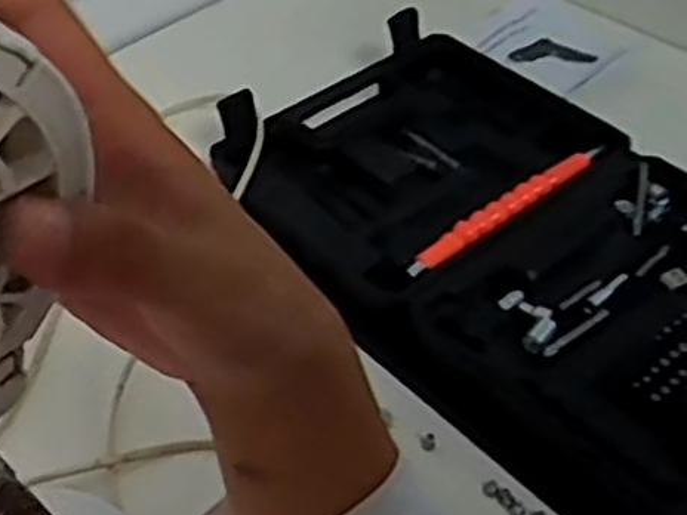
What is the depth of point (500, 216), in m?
0.579
